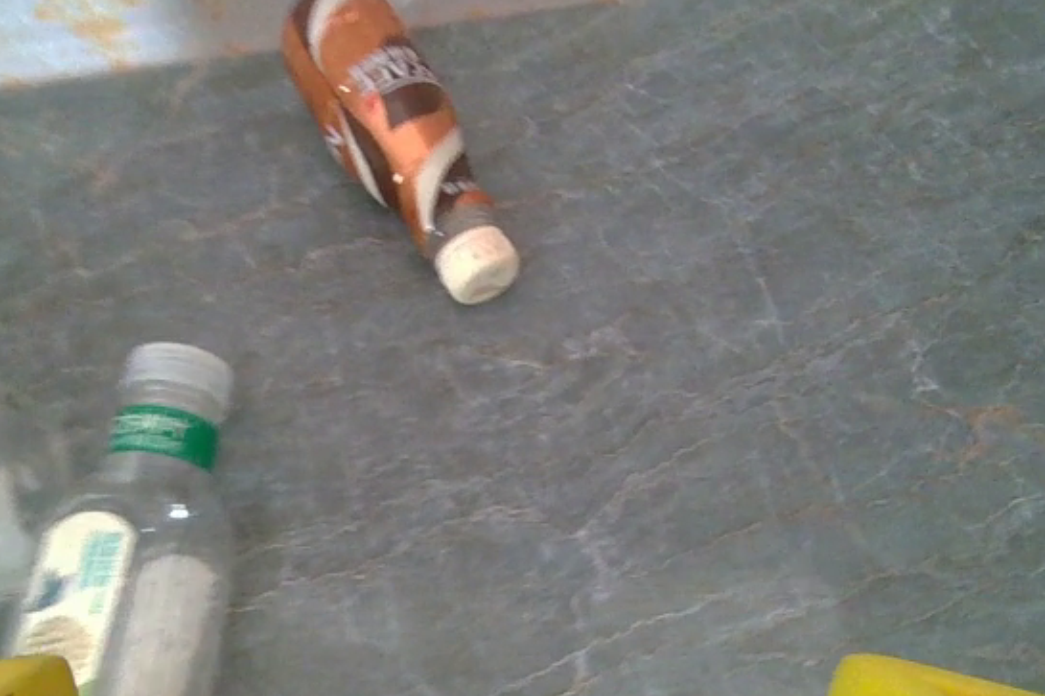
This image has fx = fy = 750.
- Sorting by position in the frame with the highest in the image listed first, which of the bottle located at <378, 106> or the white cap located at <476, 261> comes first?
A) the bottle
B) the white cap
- A
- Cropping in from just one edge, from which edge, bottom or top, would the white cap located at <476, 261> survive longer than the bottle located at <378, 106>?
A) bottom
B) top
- B
